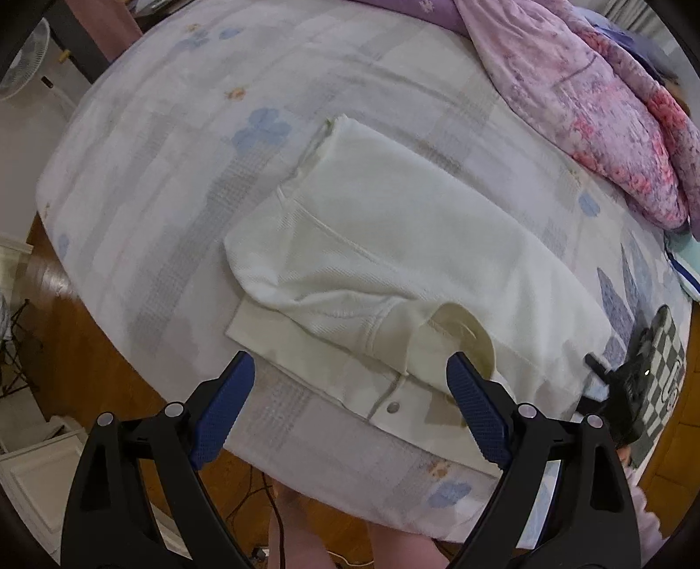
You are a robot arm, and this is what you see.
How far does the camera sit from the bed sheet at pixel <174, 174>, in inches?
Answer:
Looks like 13.7 inches.
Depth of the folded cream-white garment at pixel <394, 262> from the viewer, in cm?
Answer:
The camera is 32.4 centimeters from the folded cream-white garment at pixel <394, 262>.
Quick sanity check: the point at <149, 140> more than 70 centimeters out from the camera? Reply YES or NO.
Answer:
NO
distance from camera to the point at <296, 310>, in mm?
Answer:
I'd say 313 millimeters.
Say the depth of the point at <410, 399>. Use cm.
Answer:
It's roughly 31.3 centimeters from the lens.
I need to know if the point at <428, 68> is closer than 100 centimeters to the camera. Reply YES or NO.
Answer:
YES
